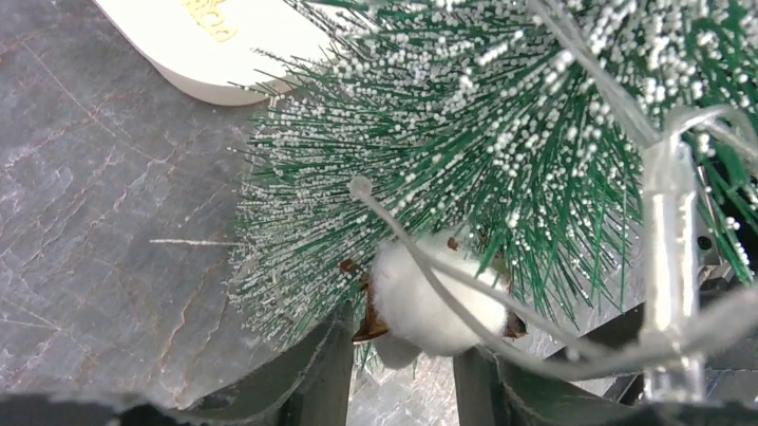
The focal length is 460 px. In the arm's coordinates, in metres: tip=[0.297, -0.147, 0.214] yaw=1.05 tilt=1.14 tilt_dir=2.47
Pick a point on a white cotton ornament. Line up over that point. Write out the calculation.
White cotton ornament: at (421, 321)
Where the gripper would land: (402, 312)
Gap right in the picture: about -0.001 m
Gap up in the picture: about -0.005 m
Picture right, in the arm's axes = (cos(yaw), sin(yaw)) = (cos(1.05), sin(1.05)) = (0.498, 0.867)
Picture up, in the arm's axes = (-sin(yaw), cos(yaw)) = (-0.867, 0.498)
Move = gap right * picture right + gap up * picture up = -0.001 * (0.498, 0.867) + (-0.005) * (-0.867, 0.498) = (0.004, -0.003) m
New position = tip + move = (0.297, -0.147) + (0.004, -0.003) = (0.301, -0.150) m
Distance to move = sqrt(0.004^2 + (-0.003)^2) = 0.005 m
Lined up before the move (within 0.02 m)? 0.005 < 0.02, so yes
